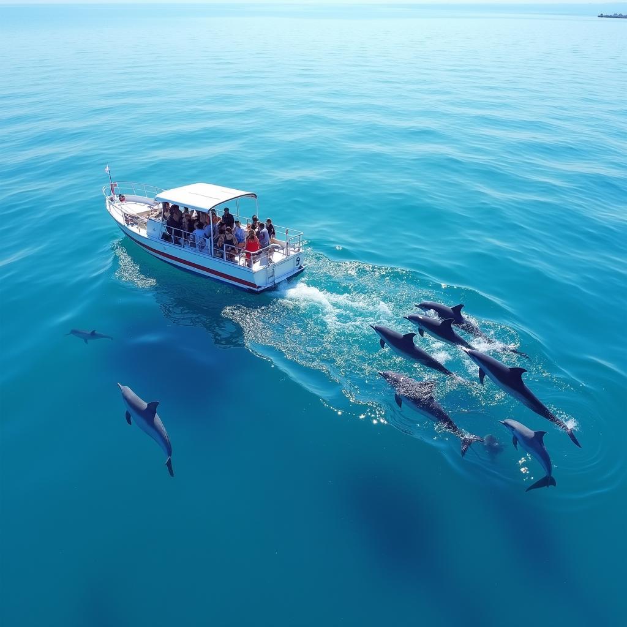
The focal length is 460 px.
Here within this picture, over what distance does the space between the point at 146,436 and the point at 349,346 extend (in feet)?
28.3

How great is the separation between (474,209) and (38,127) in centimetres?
4578

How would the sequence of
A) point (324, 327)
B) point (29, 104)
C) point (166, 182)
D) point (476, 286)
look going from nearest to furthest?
point (324, 327), point (476, 286), point (166, 182), point (29, 104)

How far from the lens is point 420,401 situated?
16375 millimetres

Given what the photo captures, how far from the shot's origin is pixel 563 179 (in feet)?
126

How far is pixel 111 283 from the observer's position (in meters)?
24.4

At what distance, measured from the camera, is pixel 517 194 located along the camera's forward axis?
35.7 meters

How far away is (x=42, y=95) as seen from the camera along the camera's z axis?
200 ft

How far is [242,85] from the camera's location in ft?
229

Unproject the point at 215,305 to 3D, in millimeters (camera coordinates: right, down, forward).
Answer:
(-4834, -379, 22688)

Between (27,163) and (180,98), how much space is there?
2729 centimetres

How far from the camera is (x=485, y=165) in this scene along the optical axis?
135ft

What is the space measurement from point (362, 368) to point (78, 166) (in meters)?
34.8

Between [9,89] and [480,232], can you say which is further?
[9,89]

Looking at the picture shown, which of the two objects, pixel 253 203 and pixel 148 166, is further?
pixel 148 166

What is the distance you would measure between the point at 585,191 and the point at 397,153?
1646 centimetres

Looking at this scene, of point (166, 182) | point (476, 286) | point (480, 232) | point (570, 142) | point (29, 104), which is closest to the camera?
point (476, 286)

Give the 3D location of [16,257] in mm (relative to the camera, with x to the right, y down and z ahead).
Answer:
(-17507, -3306, 27047)

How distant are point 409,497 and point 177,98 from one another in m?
62.2

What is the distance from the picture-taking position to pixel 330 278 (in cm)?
2411

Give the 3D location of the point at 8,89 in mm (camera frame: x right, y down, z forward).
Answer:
(-42311, -31023, 63531)

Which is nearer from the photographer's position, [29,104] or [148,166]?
[148,166]

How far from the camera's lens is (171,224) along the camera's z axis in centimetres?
2450
